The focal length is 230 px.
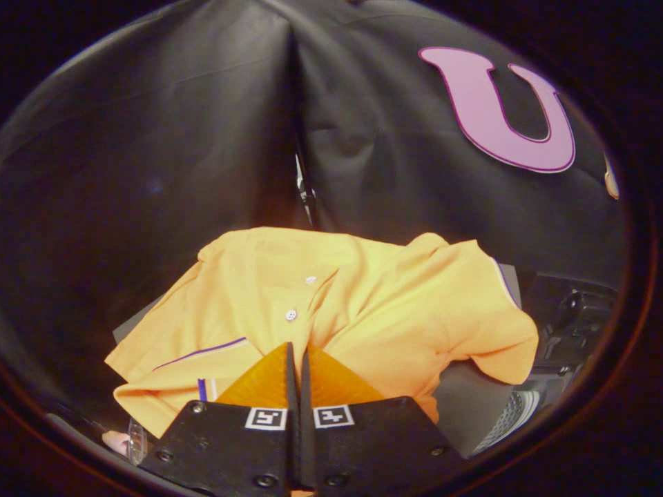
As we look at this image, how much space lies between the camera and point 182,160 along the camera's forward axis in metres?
0.282

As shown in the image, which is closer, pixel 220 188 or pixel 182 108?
pixel 182 108

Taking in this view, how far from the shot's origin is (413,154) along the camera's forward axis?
0.409m

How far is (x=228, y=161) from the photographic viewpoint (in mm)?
340

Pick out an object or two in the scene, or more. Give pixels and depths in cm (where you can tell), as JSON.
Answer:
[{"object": "grey table", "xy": [465, 407]}, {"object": "orange polo shirt", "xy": [337, 310], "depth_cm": 14.6}, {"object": "washing machine", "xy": [572, 324]}]

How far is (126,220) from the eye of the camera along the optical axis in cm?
24.4

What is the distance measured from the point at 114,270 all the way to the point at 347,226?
55.0 centimetres

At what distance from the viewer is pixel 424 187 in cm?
44.3

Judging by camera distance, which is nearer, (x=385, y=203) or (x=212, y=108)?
(x=212, y=108)

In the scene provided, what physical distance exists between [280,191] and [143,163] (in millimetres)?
280

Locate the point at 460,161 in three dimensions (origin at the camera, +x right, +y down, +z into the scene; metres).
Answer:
(0.258, -0.194, 0.362)

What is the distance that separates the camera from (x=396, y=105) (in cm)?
34.7

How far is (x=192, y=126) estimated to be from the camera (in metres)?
0.264

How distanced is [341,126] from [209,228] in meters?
0.367

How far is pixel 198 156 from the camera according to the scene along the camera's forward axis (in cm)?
29.8

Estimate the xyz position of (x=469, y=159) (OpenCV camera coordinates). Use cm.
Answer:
(27.3, -19.8, 34.6)

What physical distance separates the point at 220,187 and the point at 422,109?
0.417m

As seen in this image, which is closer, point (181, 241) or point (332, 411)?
point (332, 411)
